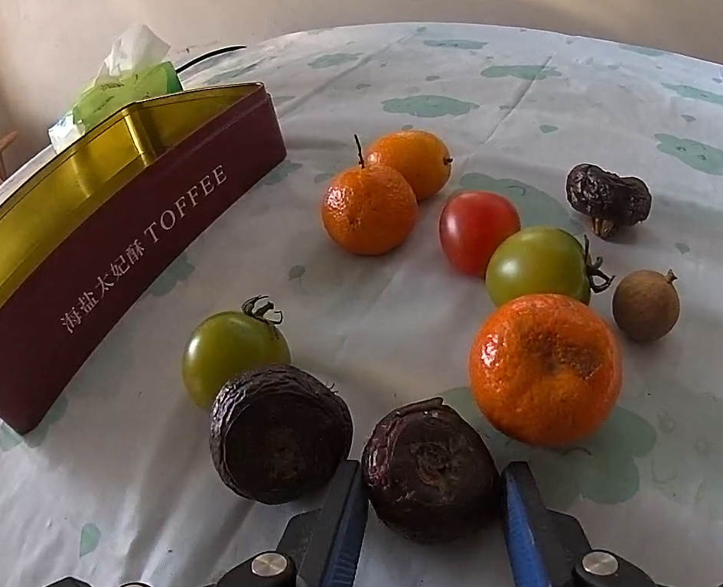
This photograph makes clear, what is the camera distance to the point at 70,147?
1.039ft

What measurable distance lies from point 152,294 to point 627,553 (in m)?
0.23

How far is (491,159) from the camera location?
244mm

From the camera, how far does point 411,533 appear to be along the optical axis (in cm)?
10.2

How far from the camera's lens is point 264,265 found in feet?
0.70

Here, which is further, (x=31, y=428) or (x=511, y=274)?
(x=31, y=428)

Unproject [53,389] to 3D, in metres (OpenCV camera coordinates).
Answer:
(-0.147, 0.038, 0.184)

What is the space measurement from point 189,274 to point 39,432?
10.7cm

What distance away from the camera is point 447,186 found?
0.23 meters

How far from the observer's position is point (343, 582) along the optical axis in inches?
3.18

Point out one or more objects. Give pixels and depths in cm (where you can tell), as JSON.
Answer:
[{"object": "orange", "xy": [545, 366], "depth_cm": 10.9}, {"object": "tin", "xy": [15, 263]}, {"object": "small brown longan", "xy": [644, 304], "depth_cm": 13.2}]

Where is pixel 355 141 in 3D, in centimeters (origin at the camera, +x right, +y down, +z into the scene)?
(-0.6, -9.7, 29.1)

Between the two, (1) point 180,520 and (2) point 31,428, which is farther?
(2) point 31,428

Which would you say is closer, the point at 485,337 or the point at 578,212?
the point at 485,337

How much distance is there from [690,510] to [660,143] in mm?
230

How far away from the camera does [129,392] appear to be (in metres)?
0.18

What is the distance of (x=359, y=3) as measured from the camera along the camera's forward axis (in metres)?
0.74

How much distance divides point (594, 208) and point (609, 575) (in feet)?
0.49
